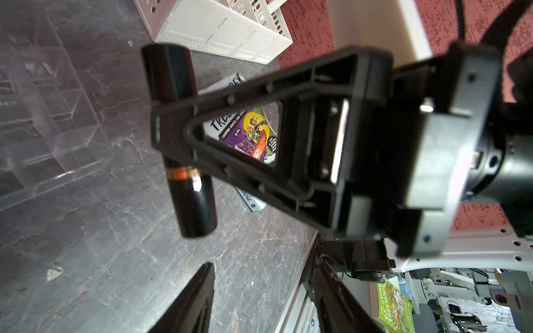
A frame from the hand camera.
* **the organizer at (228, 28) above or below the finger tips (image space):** above
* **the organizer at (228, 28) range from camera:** 30.9 centimetres
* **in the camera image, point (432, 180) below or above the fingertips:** above
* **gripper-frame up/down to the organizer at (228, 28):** 13.7 centimetres up
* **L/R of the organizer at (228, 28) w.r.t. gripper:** left
